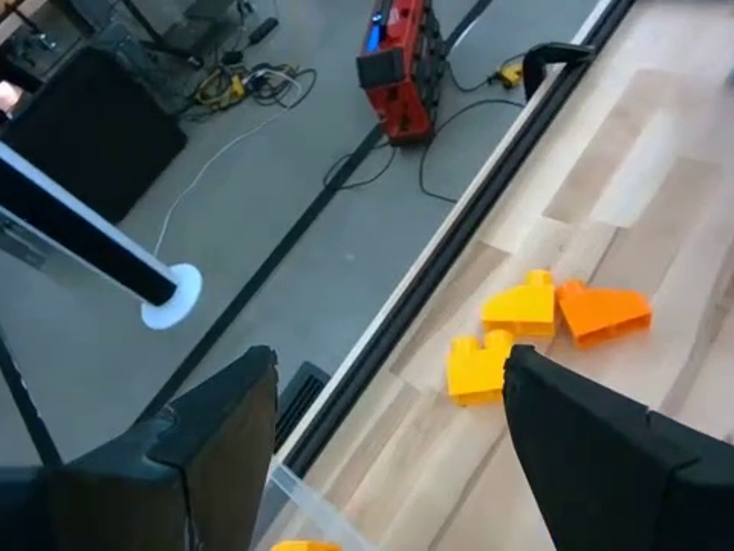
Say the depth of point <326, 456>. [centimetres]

Approx. 48.7 centimetres

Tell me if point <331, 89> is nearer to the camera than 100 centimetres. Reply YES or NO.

NO

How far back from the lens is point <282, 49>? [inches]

Approx. 103.9 inches

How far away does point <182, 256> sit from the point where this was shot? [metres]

Approx. 2.113 metres

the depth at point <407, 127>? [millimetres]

Approx. 1773 millimetres

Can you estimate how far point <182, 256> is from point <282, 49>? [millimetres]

Approx. 1289 millimetres

